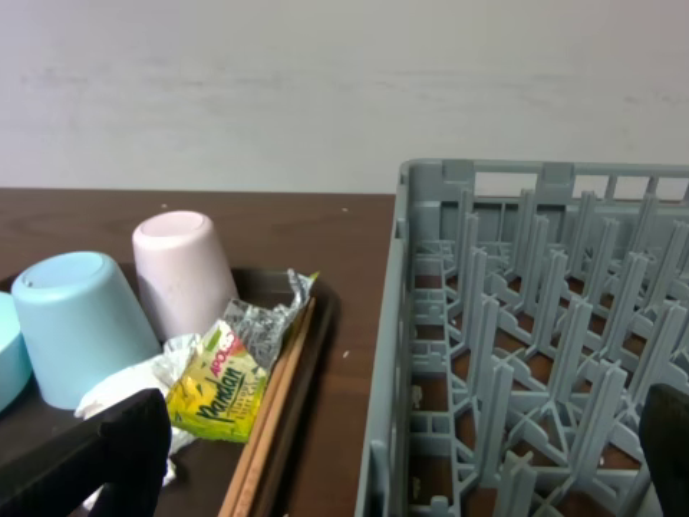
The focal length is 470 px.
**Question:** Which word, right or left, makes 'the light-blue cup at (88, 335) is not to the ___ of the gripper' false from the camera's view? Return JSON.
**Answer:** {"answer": "left"}

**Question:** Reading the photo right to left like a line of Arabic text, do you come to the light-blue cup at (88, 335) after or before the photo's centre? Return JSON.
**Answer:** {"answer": "after"}

